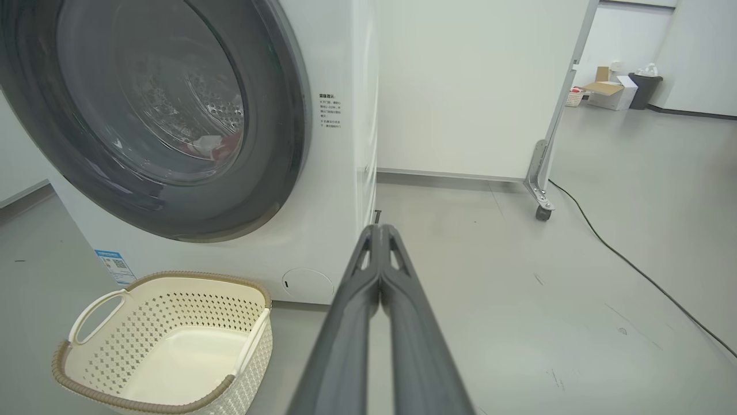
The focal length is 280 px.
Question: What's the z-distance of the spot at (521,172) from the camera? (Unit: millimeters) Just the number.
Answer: 971

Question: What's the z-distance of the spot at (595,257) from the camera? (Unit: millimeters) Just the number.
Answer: 745

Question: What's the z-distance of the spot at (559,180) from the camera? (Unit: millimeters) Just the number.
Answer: 1133

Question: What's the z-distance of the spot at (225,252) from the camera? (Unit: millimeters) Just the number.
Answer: 518

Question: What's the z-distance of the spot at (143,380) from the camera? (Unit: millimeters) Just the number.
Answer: 469

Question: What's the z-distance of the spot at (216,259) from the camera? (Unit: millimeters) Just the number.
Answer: 530

